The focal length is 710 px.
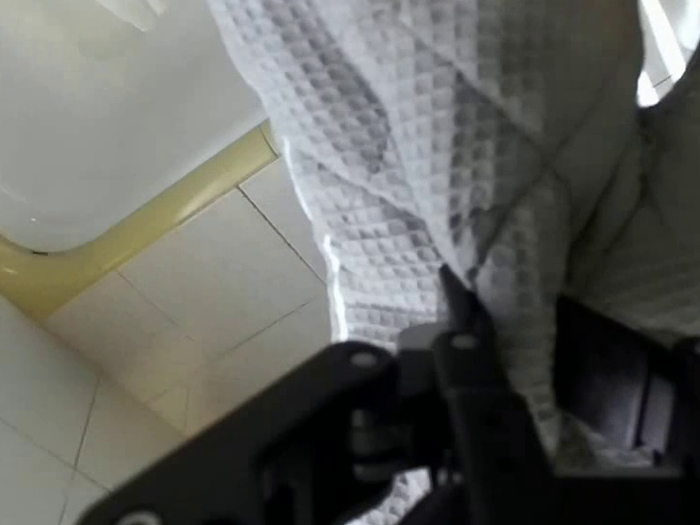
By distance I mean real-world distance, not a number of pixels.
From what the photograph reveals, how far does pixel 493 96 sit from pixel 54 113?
1.765ft

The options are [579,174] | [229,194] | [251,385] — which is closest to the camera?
[579,174]

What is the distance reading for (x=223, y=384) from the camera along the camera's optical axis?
574 millimetres

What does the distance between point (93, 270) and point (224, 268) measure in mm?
92

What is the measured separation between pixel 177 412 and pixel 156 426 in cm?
2.0

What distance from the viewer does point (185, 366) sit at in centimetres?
56.0

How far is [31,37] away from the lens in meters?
0.575

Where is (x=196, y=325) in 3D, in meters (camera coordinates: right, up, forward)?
(-0.117, -0.048, 0.542)

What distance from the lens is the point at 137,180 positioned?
528 millimetres

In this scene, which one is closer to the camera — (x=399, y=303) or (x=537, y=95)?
(x=537, y=95)

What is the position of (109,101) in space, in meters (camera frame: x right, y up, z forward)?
(-0.205, 0.138, 0.601)

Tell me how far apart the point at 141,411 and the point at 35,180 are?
0.196 meters

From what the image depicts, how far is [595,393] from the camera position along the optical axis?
0.448 feet

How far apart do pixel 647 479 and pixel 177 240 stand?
0.441 metres

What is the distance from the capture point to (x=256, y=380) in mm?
576

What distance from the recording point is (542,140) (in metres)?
0.143

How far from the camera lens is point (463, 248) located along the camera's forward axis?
14.5 centimetres

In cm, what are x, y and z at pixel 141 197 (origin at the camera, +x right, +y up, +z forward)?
(-15.2, 4.8, 51.6)

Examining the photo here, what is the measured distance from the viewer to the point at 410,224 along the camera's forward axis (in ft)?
0.515

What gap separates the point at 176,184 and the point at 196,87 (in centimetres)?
10.8

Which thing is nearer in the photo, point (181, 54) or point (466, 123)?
point (466, 123)

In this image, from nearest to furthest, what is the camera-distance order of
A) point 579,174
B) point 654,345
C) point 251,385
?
1. point 654,345
2. point 579,174
3. point 251,385

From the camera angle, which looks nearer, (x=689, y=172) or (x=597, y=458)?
(x=597, y=458)
